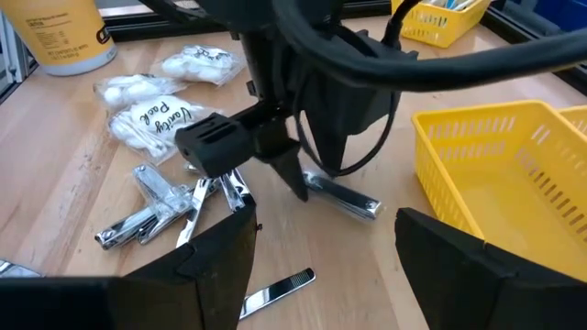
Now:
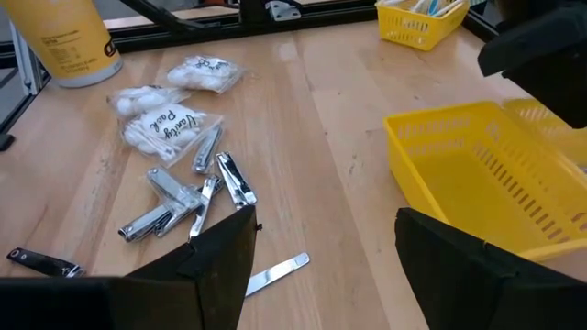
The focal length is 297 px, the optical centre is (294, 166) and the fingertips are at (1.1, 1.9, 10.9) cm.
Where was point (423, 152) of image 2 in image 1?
[455, 156]
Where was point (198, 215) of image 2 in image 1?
[189, 220]
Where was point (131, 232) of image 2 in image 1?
[110, 238]
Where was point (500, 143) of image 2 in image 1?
[548, 150]
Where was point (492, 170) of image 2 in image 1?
[538, 183]
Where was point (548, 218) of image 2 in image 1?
out of view
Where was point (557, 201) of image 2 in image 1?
out of view
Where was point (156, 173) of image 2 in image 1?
[143, 171]
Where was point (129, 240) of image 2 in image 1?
[107, 247]
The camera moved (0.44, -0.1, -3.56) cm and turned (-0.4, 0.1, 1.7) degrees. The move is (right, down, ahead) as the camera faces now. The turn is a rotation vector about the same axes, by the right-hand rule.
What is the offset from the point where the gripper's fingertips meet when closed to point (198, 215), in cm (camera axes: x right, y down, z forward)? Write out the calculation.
Match in image 1: (189, 220)
Lens distortion: small
Corrected for the turn = (189, 220) rotated by (0.4, -0.1, -1.7) degrees = (190, 221)
Disparity in x = 190 - 198 = -8 px, too small to triangulate
Estimated depth ≈ 28.0 cm
Right of the camera = (x - centre x) * depth / focal length = (198 - 294) * 28.0 / 297 = -9.1 cm
Down from the camera = (y - centre y) * depth / focal length = (215 - 166) * 28.0 / 297 = 4.6 cm
From the fingertips = (right, down, depth) - fingertips = (-9.1, 4.6, 28.0) - (1.1, 1.9, 10.9) = (-10.2, 2.7, 17.1) cm
Would the fingertips close on that exact spot? no
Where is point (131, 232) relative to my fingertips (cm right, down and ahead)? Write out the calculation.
Match in image 1: (110, 238)
Lens distortion: small
Corrected for the turn = (110, 238) rotated by (0.4, -0.1, -1.7) degrees = (112, 241)
Disparity in x = 112 - 131 = -19 px
Pixels from centre = 112 - 294 = -182 px
Depth = (focal length * move right - pixels from centre * move ahead) / disparity = (297 * 0.44 - (-182) * (-3.56)) / (-19) = (130.68 - 647.92) / (-19) = -517.24 / (-19) = 27.2 cm
Right of the camera ≈ -15.1 cm
Down from the camera ≈ 6.1 cm
From the fingertips = (right, down, depth) - fingertips = (-15.1, 6.1, 27.2) - (1.1, 1.9, 10.9) = (-16.2, 4.2, 16.3) cm
Would the fingertips close on that exact spot? no
